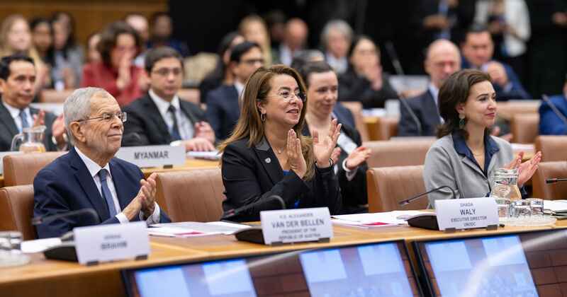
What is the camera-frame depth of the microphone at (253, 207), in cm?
727.0
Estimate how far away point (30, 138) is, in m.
10.445
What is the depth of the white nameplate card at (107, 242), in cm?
507.8
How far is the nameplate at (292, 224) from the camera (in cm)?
572.7
